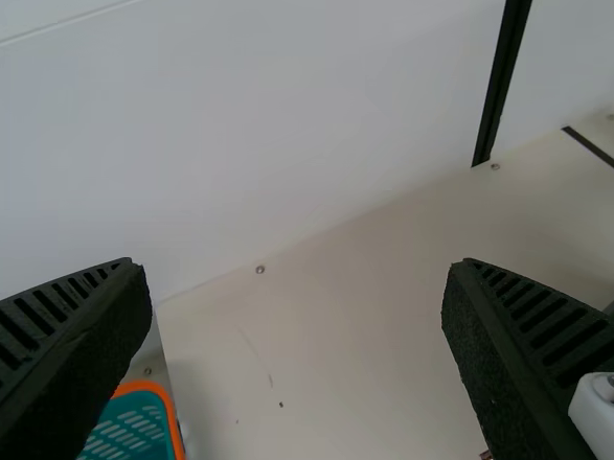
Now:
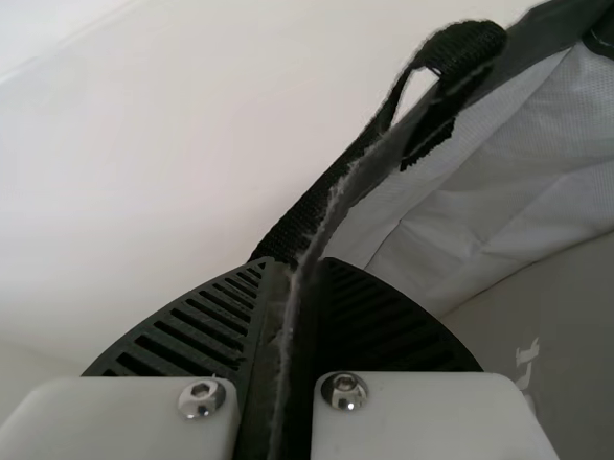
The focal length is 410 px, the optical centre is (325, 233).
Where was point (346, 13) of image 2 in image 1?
[280, 38]
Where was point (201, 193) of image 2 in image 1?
[134, 187]
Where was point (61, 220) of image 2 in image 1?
out of view
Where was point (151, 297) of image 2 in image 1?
hidden
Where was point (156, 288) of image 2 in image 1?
hidden
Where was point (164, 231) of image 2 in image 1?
[89, 226]
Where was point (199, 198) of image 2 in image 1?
[131, 192]
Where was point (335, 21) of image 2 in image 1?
[271, 43]
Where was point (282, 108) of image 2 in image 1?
[221, 111]
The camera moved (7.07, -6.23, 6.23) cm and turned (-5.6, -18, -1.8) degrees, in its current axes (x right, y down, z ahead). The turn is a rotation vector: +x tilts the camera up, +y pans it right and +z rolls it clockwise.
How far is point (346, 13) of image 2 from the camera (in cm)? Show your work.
Same point in image 1: (280, 38)
Lens distortion: small
Corrected for the turn = (280, 38) rotated by (5.6, 18, 1.8) degrees = (419, -17)
Shift in x = 419 - 346 = 73 px
Pixels from centre = 419 - 325 = 94 px
Depth = (focal length * move right - pixels from centre * move ahead) / shift = (410 * 7.07 - 94 * 6.23) / 73 = (2898.7 - 585.62) / 73 = 2313.08 / 73 = 31.7 cm
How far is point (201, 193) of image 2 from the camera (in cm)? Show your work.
Same point in image 1: (134, 187)
Lens distortion: small
Corrected for the turn = (134, 187) rotated by (5.6, 18, 1.8) degrees = (275, 148)
Shift in x = 275 - 201 = 74 px
Pixels from centre = 275 - 325 = -50 px
Depth = (focal length * move right - pixels from centre * move ahead) / shift = (410 * 7.07 - (-50) * 6.23) / 74 = (2898.7 - (-311.5)) / 74 = 3210.2 / 74 = 43.4 cm
